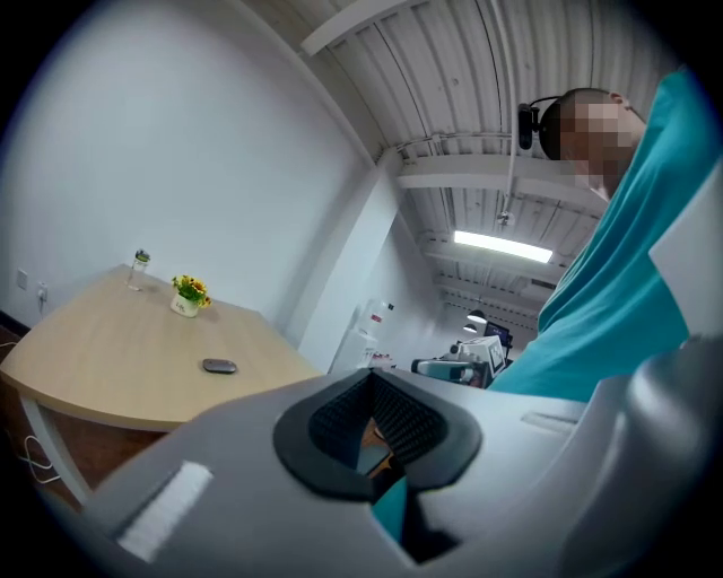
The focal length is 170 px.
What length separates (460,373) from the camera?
23.0 centimetres

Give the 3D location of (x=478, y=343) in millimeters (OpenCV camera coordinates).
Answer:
(211, 103, 271)

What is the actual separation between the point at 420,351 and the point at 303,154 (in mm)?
5451

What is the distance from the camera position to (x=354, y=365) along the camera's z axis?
1809mm

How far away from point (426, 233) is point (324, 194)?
2.492 m

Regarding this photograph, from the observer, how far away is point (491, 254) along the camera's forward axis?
2.818m

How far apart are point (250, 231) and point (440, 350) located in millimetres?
5078

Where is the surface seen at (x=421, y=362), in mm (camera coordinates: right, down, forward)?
(87, 113, 237)

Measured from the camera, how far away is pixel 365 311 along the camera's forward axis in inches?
80.69

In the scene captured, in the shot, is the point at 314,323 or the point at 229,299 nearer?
the point at 229,299

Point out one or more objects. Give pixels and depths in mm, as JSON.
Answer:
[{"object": "mouse", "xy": [220, 367], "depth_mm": 398}]

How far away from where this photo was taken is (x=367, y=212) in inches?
62.91

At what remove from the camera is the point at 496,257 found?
2.764m

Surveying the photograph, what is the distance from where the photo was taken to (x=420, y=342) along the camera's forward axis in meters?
4.981

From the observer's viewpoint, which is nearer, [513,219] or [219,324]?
[219,324]

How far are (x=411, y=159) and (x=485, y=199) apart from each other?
3.654 ft

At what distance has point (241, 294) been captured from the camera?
108.2 cm

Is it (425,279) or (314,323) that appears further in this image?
(425,279)
